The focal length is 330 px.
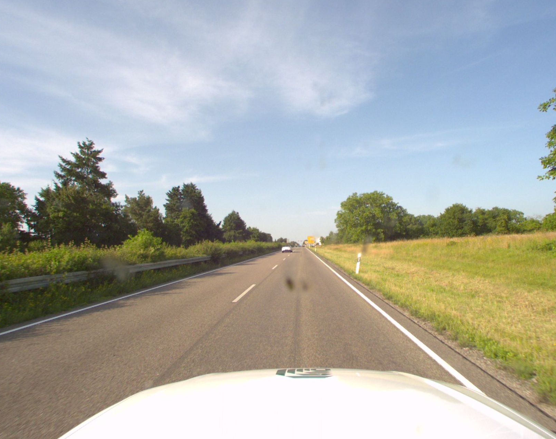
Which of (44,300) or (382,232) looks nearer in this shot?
(44,300)

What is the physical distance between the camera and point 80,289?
9.61m

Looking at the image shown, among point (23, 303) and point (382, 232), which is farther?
point (382, 232)

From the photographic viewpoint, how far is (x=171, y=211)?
267ft

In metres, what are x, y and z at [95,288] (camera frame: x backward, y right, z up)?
(-10.77, -5.72, -2.19)

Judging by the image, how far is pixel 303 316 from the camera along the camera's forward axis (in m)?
6.80

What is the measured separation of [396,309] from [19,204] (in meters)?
43.5

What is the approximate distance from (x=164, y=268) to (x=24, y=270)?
868 centimetres

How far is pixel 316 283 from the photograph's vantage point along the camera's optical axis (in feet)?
41.0

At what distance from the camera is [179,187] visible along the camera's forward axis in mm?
81985

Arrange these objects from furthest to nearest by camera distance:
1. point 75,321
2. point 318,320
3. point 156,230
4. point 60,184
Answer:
point 156,230, point 60,184, point 75,321, point 318,320

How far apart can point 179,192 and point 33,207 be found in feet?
125

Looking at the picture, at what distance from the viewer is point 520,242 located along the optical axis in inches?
711

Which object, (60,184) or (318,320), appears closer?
(318,320)

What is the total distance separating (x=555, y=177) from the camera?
18.4m

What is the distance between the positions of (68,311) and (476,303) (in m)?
9.53

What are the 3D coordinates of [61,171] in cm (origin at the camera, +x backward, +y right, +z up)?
(-4373, -2669, 577)

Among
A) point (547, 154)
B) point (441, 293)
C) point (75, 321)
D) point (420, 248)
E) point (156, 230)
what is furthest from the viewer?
point (156, 230)

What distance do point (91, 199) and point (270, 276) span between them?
37025mm

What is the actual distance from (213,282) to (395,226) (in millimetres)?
50377

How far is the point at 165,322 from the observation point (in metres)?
6.75

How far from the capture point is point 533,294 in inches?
331

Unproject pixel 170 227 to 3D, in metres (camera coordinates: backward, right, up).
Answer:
(-66.60, -20.80, -1.75)
